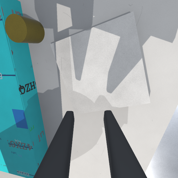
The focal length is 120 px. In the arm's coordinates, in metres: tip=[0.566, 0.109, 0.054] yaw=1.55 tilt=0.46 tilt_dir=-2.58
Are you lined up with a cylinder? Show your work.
Cylinder: at (23, 29)
Spot straight below the gripper: (94, 104)
Gap right in the picture ≈ -0.061 m
Gap up in the picture ≈ 0.076 m
Picture right, in the arm's axes = (cos(yaw), sin(yaw)) = (cos(1.55), sin(1.55)) = (0.021, 1.000)
Picture up, in the arm's axes = (-sin(yaw), cos(yaw)) = (-1.000, 0.021)
Move = gap right × picture right + gap up × picture up = -0.061 × (0.021, 1.000) + 0.076 × (-1.000, 0.021) = (-0.077, -0.059) m
Goal = tip + move = (0.566, 0.109) + (-0.077, -0.059) = (0.489, 0.050) m
Distance to move = √((-0.077)² + (-0.059)²) = 0.097 m
Lined up (within 0.02 m)? 0.097 ≥ 0.02, so no
